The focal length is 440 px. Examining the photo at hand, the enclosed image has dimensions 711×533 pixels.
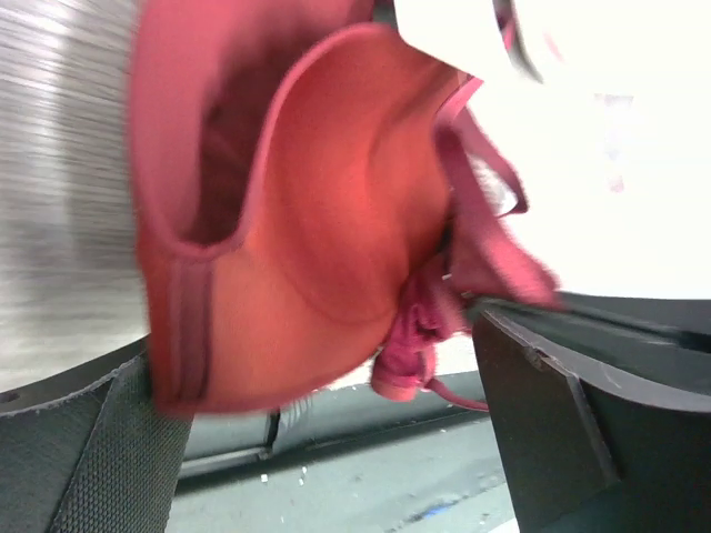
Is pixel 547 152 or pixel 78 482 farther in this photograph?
pixel 547 152

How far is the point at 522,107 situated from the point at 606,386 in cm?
21.4

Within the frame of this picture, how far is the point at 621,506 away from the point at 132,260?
147 mm

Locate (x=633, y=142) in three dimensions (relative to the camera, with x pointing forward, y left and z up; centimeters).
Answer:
(35.0, -22.5, 10.2)

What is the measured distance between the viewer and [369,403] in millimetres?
239

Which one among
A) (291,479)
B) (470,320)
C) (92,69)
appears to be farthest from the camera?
(291,479)

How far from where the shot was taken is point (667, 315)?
0.140 m

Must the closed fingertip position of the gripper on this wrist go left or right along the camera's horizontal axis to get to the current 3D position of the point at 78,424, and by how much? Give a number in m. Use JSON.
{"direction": "left", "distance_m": 0.045}

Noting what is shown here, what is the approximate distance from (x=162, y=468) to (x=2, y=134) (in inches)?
3.94

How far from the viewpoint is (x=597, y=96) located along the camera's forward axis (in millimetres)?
302

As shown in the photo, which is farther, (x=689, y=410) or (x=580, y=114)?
(x=580, y=114)

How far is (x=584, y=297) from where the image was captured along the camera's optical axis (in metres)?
0.153

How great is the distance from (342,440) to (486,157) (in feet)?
0.565

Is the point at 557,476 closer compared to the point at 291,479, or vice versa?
the point at 557,476

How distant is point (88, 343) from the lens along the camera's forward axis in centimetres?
14.3

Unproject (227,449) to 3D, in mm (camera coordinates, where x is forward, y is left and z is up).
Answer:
(196, 58, -81)

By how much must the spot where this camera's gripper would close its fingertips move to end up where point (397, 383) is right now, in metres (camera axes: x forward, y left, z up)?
(0.028, -0.020, -0.029)

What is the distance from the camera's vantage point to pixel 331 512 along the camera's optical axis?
0.761 feet

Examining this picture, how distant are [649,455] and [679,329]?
0.091 metres

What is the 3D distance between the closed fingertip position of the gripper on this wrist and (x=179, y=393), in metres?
0.060

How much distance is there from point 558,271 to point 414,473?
17.7cm

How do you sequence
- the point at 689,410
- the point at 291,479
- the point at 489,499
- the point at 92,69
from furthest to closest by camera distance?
the point at 489,499, the point at 291,479, the point at 92,69, the point at 689,410

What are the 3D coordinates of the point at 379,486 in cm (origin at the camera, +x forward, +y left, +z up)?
(25.2, -1.3, -12.7)

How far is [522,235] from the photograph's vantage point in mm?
283

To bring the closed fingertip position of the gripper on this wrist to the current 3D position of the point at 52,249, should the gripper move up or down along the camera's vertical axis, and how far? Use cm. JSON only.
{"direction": "up", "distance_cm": 2.4}

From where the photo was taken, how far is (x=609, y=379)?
0.282 feet

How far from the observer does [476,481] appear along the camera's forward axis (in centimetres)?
31.5
